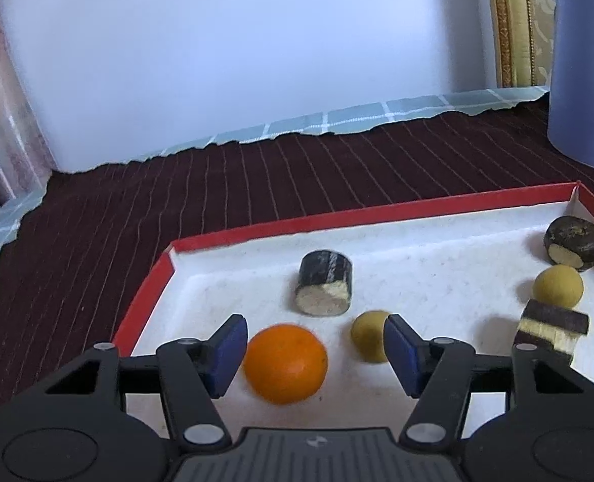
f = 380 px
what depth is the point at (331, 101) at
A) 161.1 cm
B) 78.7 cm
B
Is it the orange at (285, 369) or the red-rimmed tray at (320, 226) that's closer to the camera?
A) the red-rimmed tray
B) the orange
B
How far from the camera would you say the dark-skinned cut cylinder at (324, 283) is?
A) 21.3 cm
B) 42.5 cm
A
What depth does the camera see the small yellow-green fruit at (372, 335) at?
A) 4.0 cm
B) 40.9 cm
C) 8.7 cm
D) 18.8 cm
D
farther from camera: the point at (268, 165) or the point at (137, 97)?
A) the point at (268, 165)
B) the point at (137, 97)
B
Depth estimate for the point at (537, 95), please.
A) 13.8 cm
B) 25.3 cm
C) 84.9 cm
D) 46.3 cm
D
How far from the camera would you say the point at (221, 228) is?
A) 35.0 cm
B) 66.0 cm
A
